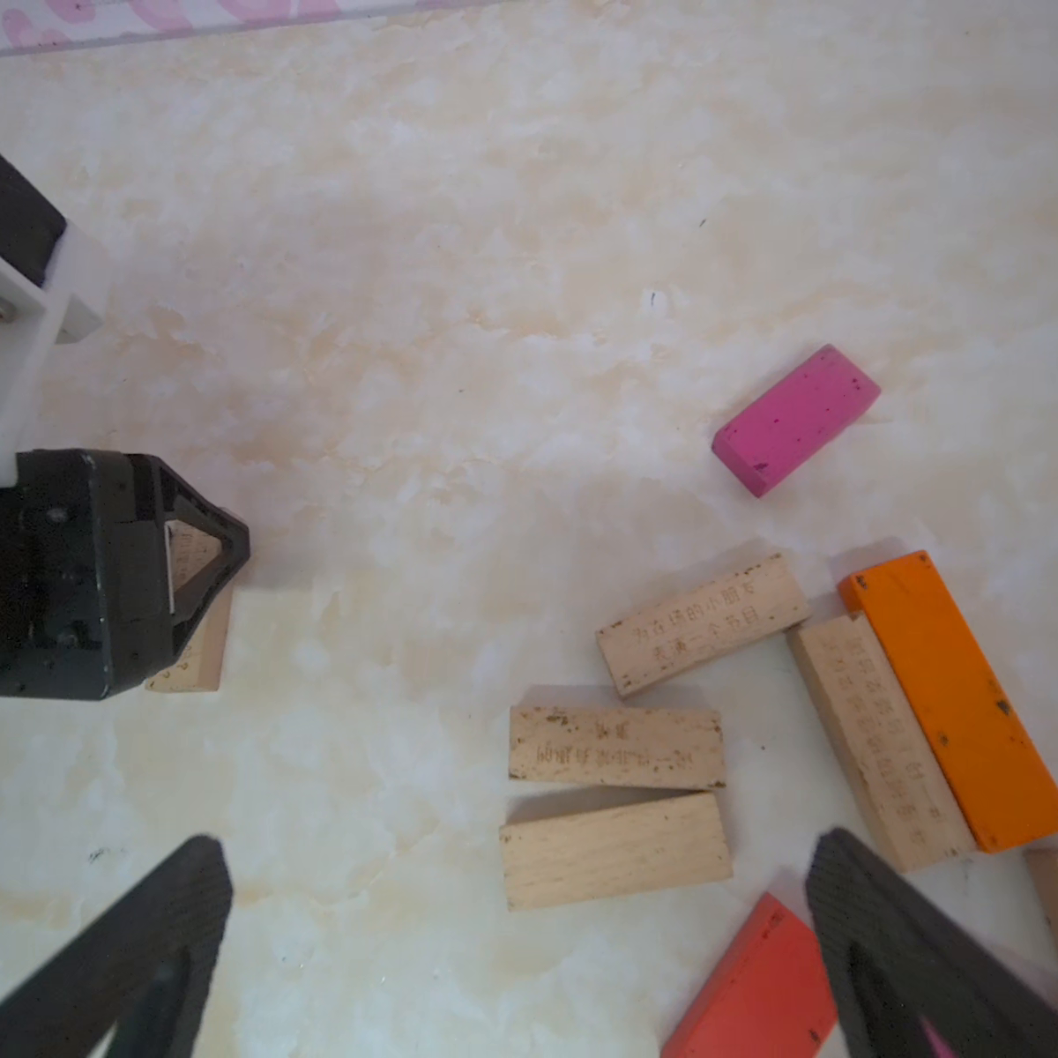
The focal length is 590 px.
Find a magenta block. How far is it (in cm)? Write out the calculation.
Location: (794, 420)
Edges: (731, 471), (858, 367)
Size in the image = √((858 - 731)² + (471 - 367)²) = 164 px
Physical size ≈ 6.4 cm
Depth = focal length · physical size / size in the image = 590 · 6.4 / 164 = 23.0 cm
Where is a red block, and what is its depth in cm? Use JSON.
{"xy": [759, 989], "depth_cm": 18.3}
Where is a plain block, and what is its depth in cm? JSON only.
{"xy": [618, 848], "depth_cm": 20.1}
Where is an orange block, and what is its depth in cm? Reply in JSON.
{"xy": [957, 703], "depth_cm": 19.8}
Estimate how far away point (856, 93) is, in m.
0.305
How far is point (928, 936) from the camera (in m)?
0.071
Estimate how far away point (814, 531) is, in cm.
23.8
